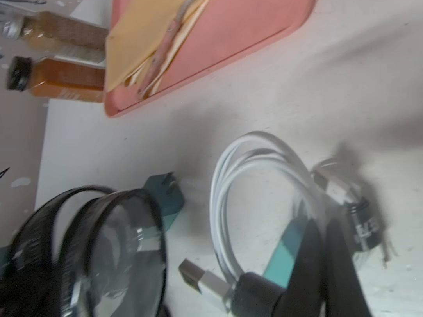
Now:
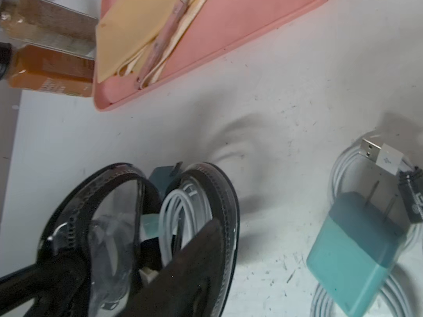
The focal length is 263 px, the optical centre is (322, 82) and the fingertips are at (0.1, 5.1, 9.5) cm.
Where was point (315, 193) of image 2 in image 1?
[281, 212]
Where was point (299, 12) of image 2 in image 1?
[274, 38]
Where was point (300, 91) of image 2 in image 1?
[273, 113]
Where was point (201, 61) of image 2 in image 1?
[192, 78]
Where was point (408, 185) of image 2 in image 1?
[353, 215]
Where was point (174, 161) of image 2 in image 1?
[166, 170]
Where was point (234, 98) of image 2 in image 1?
[218, 115]
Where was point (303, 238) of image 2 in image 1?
[269, 251]
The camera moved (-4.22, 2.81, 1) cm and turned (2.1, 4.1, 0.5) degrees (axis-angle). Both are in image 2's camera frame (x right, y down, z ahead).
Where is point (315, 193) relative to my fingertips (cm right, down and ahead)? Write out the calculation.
In image 1: (281, 212)
Lens distortion: small
With the camera's turn undone = (281, 212) rotated by (-2.1, -4.1, -0.5) degrees = (262, 227)
Parallax in x = 262 - 315 = -53 px
Pixels from centre = 262 - 322 = -60 px
Depth = (focal length × move right - pixels from centre × move ahead) / parallax = (263 × (-4.22) - (-60) × 1) / (-53) = (-1109.86 - (-60)) / (-53) = -1049.86 / (-53) = 19.8 cm
Right of the camera ≈ -0.5 cm
Down from the camera ≈ 7.8 cm
Offset = (right, down, depth) - fingertips = (-0.5, 7.8, 19.8) - (0.1, 5.1, 9.5) = (-0.6, 2.7, 10.3) cm
Would closing now pinch that exact spot? no
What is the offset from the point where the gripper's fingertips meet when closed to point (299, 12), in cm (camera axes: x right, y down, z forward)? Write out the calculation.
In image 1: (274, 38)
Lens distortion: small
With the camera's turn undone = (274, 38) rotated by (-2.1, -4.1, -0.5) degrees = (254, 48)
Parallax in x = 254 - 299 = -45 px
Pixels from centre = 254 - 322 = -68 px
Depth = (focal length × move right - pixels from centre × move ahead) / parallax = (263 × (-4.22) - (-68) × 1) / (-45) = (-1109.86 - (-68)) / (-45) = -1041.86 / (-45) = 23.2 cm
Right of the camera ≈ -2.0 cm
Down from the camera ≈ -5.8 cm
Offset = (right, down, depth) - fingertips = (-2.0, -5.8, 23.2) - (0.1, 5.1, 9.5) = (-2.1, -10.9, 13.7) cm
Would closing now pinch that exact spot? no
